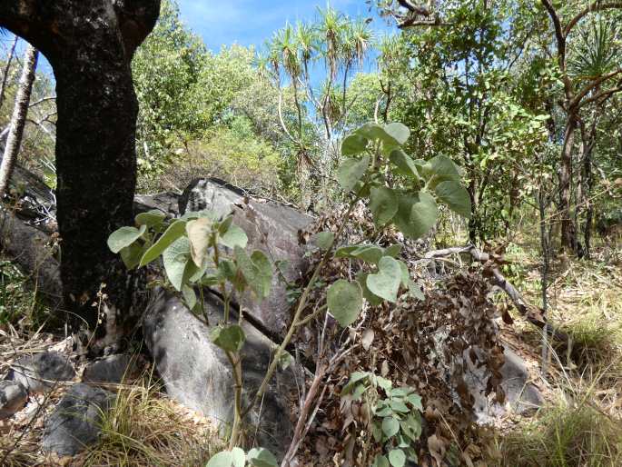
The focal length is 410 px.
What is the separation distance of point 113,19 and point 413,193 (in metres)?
2.16

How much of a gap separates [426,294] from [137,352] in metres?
1.80

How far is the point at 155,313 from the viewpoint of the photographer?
2404mm

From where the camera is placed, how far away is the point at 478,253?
1521 mm

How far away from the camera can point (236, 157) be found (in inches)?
429

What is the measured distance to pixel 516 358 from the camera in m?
2.79

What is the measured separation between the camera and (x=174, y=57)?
14406 millimetres

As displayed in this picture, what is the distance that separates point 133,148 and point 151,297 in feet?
2.96

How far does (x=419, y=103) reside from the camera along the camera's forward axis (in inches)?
167

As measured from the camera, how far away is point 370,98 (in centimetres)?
2150

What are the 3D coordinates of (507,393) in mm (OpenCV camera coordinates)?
(1251, 1022, 2619)

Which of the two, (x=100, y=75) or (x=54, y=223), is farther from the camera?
(x=54, y=223)

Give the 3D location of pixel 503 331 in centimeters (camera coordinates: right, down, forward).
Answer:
(151, 77, 323)

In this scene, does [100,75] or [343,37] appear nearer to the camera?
[100,75]

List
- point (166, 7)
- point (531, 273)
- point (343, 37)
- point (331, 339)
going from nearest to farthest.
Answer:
point (331, 339) < point (531, 273) < point (343, 37) < point (166, 7)

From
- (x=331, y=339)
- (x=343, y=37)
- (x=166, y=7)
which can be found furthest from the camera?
(x=166, y=7)

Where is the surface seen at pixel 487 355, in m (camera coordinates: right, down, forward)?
(0.58, 0.40, 1.35)

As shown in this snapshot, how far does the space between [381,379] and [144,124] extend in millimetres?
8977

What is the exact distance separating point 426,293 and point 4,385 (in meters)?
2.01

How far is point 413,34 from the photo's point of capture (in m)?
4.38

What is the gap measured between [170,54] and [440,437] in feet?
53.8

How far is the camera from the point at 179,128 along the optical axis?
49.9 ft

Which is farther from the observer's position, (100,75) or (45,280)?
(45,280)
